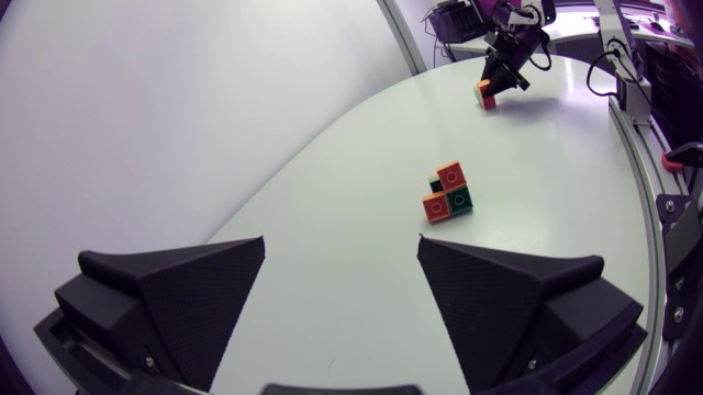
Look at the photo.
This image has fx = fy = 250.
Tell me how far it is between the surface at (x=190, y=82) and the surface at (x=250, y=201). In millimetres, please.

395 mm

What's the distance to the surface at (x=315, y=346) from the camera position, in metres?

0.24 m

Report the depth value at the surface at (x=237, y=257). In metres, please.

0.08 m

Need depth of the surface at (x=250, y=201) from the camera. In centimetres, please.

69 cm

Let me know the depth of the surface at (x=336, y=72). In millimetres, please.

953 mm

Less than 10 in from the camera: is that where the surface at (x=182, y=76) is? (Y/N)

N

